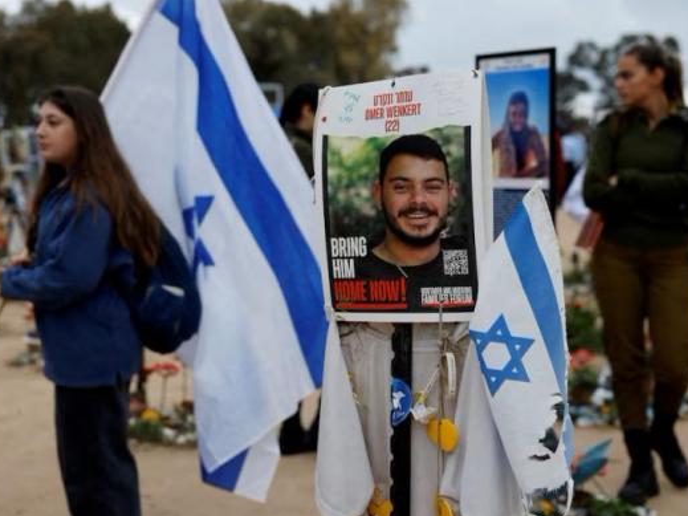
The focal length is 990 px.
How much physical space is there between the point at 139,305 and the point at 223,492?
1.93 m

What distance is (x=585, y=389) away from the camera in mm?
6574

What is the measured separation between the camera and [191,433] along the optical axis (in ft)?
19.1

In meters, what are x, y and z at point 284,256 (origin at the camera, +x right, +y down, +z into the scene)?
(-0.24, -0.01, 4.00)

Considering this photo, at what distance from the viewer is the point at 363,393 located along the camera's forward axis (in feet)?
8.62

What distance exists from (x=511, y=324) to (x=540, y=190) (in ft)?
1.05

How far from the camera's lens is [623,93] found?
173 inches

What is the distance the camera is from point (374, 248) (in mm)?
2555

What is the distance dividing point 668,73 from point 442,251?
7.79 ft

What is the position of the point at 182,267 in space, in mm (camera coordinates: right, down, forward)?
(-559, 32, 3416)

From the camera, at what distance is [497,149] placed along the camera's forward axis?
4781 millimetres

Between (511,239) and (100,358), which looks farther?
(100,358)

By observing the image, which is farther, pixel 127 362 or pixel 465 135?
pixel 127 362

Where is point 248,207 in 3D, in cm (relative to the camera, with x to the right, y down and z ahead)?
(-38, -20, 395)

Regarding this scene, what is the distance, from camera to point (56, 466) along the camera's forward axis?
17.5 feet

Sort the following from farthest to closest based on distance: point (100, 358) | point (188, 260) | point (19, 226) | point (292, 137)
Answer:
point (19, 226), point (292, 137), point (188, 260), point (100, 358)

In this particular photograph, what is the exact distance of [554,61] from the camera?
4.64 metres

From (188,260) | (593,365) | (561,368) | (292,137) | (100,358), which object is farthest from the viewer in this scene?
(593,365)

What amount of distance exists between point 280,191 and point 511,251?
183 centimetres

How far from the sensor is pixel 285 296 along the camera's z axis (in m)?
3.95

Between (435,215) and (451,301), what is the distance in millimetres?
218

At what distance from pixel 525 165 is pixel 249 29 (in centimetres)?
5138
